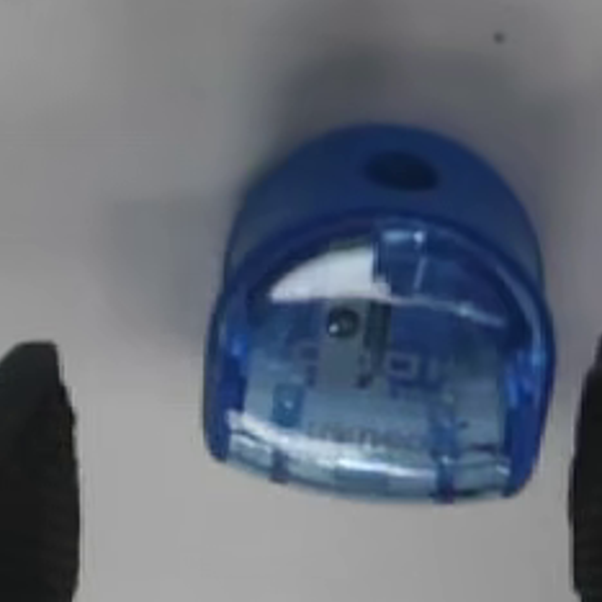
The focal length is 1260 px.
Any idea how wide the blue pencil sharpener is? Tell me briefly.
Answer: It measures about 33 millimetres.
